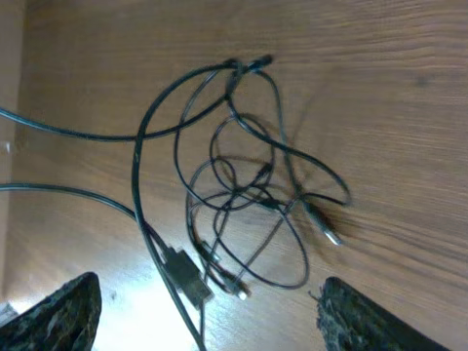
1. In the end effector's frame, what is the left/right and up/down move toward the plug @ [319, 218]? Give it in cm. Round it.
right by 10 centimetres / down by 9 centimetres
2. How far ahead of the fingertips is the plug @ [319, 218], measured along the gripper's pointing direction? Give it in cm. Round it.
19 centimetres
